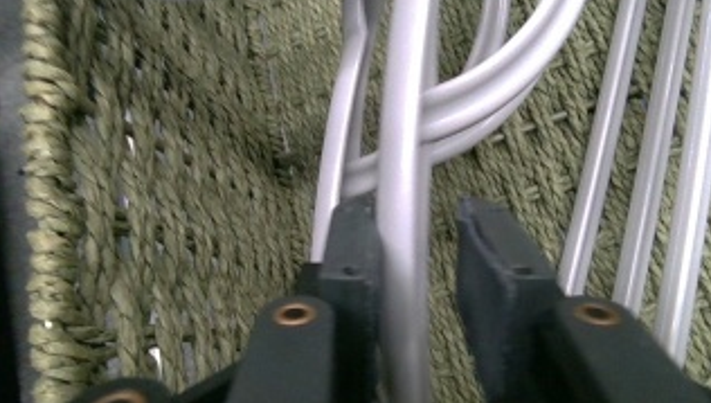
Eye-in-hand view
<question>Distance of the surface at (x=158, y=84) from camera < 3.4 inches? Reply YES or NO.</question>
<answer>NO.</answer>
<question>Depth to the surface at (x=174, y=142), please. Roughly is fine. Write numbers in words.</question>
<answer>Five inches.</answer>
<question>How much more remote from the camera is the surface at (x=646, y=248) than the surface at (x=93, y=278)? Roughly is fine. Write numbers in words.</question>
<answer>Three inches.</answer>
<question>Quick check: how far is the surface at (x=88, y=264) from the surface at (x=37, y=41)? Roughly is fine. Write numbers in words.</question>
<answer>Two inches.</answer>
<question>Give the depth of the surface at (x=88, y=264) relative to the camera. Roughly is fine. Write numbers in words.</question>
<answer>Four inches.</answer>
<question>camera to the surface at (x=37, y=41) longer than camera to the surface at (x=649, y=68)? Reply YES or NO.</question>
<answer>NO.</answer>
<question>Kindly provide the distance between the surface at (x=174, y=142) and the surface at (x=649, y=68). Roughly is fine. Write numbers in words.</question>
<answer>Six inches.</answer>
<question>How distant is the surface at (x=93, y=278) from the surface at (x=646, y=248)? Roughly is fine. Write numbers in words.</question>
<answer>Six inches.</answer>
